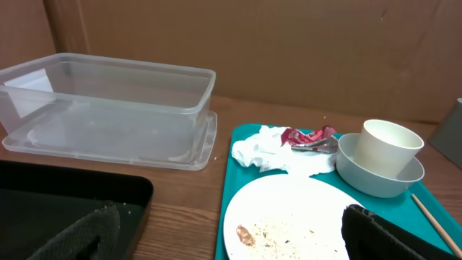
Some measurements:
(1) What is the forward (approach-axis) distance from the jaw tips to the red wrapper?
Solution: 28.5 centimeters.
(2) Is the separation between the cup and the tool tip below 16 centimeters?
Solution: No.
(3) How far in front of the end effector tip, along its axis, is the black tray seen at [50, 194]?
Solution: 15.1 centimeters.
